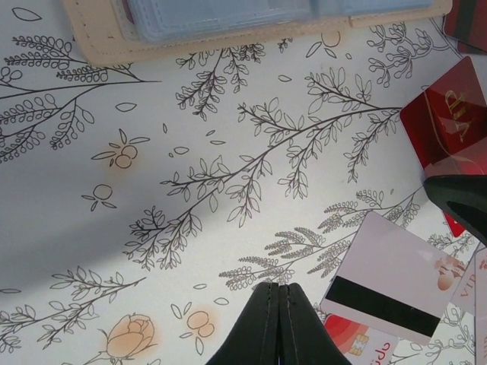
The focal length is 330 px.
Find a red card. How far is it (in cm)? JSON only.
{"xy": [446, 115], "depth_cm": 16.9}
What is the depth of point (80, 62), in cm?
10.6
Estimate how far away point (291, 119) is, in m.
0.137
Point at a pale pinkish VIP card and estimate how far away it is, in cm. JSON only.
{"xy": [396, 279], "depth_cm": 17.5}
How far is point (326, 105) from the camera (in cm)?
14.2
